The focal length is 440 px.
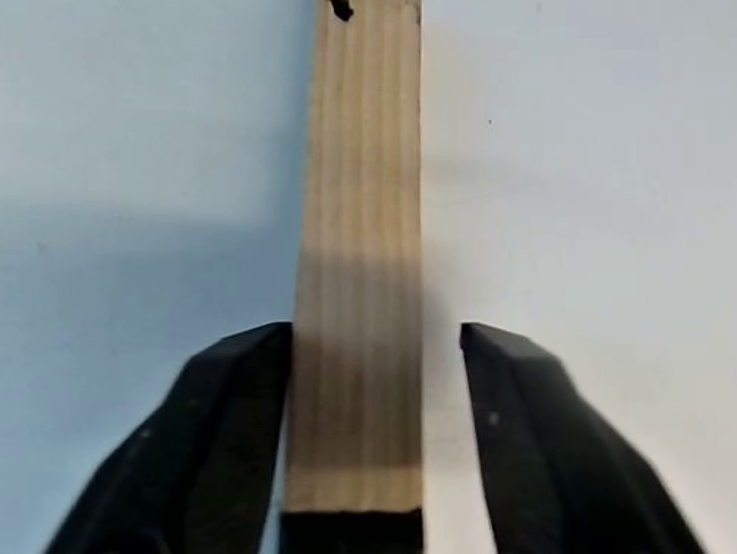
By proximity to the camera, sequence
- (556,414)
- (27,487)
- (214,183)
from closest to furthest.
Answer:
(556,414) < (27,487) < (214,183)

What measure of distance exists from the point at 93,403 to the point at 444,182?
99 millimetres

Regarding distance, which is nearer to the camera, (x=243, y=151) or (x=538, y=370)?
(x=538, y=370)

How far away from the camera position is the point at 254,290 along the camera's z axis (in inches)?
4.28

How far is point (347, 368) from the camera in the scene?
0.092m

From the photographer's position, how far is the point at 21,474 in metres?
0.092

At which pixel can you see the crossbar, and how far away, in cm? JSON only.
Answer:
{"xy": [358, 195], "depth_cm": 10.7}

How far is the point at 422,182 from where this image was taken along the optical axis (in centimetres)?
12.0

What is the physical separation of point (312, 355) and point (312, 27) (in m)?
0.096

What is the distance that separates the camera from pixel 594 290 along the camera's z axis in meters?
0.116

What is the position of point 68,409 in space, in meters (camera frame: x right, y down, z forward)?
(-0.065, 0.029, 0.097)

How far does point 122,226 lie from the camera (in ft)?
0.365

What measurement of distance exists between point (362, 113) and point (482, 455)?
84 millimetres

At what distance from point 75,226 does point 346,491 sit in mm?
88

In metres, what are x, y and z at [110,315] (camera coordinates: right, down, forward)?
(-0.059, 0.009, 0.104)

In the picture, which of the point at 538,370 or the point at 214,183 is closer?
the point at 538,370

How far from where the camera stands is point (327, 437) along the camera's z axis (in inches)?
3.41

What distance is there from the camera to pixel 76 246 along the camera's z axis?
109 mm
